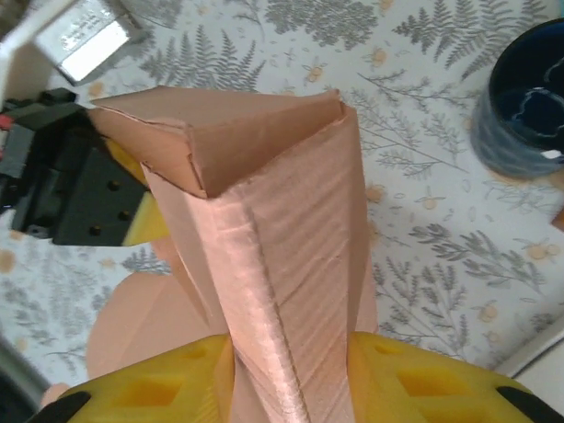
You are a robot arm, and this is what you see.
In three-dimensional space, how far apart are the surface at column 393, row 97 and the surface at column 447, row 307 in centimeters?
approx. 19.4cm
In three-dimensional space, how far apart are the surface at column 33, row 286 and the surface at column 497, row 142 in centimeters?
approx. 50.2cm
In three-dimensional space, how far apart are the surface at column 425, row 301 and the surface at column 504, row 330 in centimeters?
approx. 6.3cm
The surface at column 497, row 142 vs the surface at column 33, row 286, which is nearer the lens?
the surface at column 497, row 142
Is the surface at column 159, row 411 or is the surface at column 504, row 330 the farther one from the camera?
the surface at column 504, row 330
